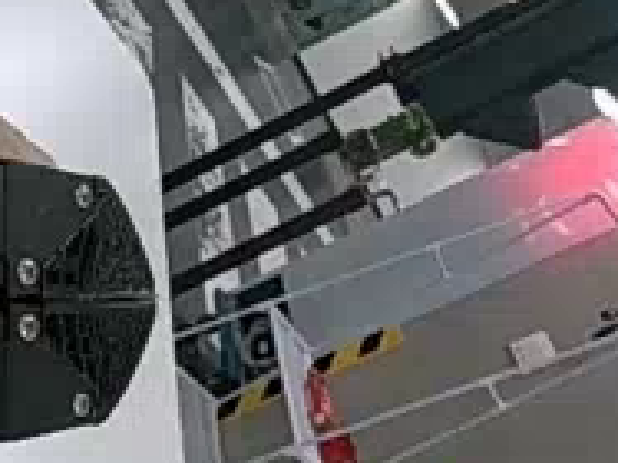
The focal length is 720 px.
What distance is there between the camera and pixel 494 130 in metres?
2.196

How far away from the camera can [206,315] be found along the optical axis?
2913mm

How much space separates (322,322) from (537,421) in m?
0.887

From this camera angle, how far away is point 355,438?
2246mm

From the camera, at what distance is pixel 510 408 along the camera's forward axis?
2.078m

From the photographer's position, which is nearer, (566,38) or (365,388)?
(566,38)

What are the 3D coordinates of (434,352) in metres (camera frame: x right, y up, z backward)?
(0.422, -0.405, -2.347)

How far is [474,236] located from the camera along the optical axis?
2541mm

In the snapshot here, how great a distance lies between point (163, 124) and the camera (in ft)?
12.675

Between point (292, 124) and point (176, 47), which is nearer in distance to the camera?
point (292, 124)

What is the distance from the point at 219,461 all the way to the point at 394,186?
8.594 metres

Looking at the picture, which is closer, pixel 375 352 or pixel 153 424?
pixel 153 424

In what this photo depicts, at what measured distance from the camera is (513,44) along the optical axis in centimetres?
208.5

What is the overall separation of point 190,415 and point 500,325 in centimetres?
105.1

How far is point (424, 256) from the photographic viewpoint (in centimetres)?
258.0

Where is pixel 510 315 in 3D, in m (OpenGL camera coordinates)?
(0.670, -0.280, -2.308)

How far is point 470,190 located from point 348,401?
0.983m

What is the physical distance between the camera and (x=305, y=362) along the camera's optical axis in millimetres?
2318

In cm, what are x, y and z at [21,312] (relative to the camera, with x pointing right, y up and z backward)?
(-6.5, -1.9, -17.1)

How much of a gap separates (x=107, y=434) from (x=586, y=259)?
7.003 ft

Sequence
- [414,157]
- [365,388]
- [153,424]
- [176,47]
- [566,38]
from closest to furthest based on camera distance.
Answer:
[153,424] → [566,38] → [365,388] → [176,47] → [414,157]

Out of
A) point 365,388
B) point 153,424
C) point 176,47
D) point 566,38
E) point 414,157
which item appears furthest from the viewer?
point 414,157

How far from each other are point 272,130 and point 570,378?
1131 mm
